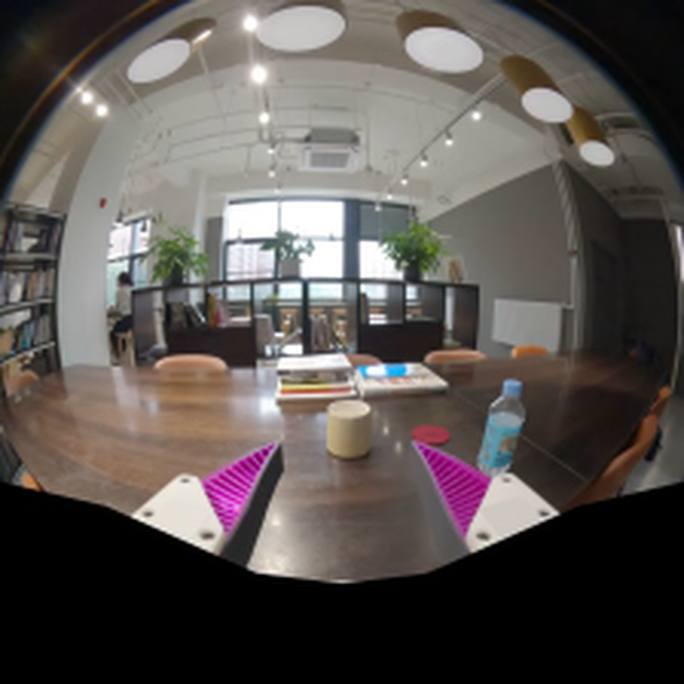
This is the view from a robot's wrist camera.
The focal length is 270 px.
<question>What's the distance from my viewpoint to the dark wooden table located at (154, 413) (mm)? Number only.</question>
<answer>592</answer>
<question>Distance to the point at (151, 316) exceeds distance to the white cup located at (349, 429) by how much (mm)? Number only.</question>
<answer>1572</answer>
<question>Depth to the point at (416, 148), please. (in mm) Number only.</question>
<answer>4058</answer>
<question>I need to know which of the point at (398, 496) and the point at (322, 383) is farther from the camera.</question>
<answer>point at (322, 383)</answer>
